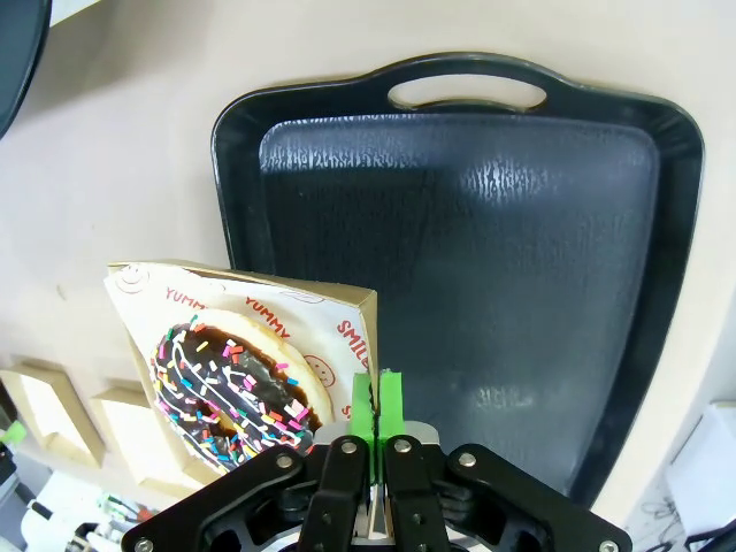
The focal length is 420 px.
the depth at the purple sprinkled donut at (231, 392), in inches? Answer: 5.8in
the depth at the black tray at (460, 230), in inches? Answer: 9.6in
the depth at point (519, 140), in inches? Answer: 8.5in
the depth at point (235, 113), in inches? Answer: 8.2in
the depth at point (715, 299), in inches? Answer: 9.5in
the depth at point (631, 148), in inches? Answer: 8.1in
